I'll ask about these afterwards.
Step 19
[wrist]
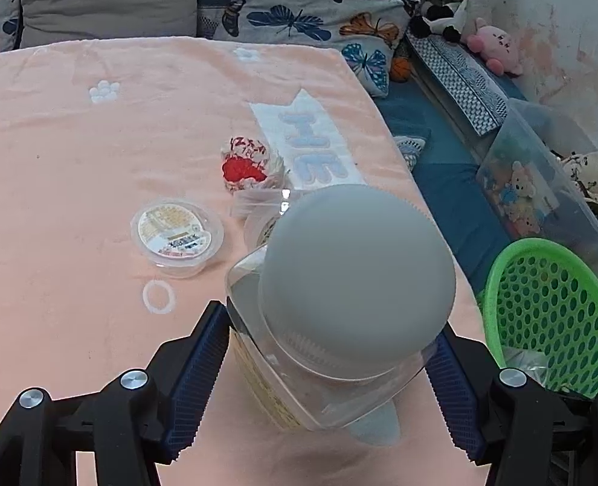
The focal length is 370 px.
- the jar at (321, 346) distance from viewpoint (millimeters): 86
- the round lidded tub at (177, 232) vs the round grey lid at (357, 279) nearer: round grey lid
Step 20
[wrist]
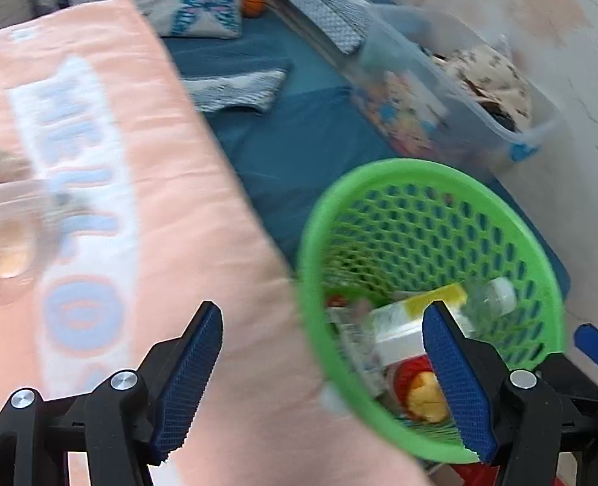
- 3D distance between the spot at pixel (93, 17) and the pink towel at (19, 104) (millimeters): 172
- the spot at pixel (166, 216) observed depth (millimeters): 251
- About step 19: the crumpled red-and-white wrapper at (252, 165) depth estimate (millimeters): 306
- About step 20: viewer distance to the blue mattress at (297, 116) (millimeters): 789
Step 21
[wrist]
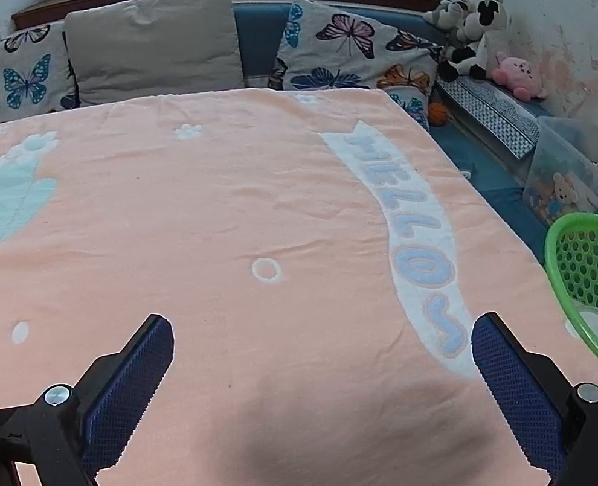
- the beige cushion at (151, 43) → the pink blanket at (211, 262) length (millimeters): 1020
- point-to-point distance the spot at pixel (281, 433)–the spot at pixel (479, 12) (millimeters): 1469
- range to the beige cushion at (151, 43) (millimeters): 1003
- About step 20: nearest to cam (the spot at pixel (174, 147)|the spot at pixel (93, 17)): spot at pixel (174, 147)
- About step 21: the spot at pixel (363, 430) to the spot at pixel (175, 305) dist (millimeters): 173
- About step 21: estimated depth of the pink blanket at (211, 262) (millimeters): 325
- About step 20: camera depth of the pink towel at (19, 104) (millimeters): 265
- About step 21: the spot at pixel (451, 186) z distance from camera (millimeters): 433
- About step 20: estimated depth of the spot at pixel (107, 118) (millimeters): 284
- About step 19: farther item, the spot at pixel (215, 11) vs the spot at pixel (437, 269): spot at pixel (215, 11)
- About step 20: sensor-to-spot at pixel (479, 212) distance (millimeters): 359
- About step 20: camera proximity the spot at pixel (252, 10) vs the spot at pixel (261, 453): spot at pixel (261, 453)
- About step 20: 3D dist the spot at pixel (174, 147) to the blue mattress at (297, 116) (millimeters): 553
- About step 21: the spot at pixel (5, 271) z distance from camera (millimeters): 291
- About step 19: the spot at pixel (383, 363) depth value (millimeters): 86
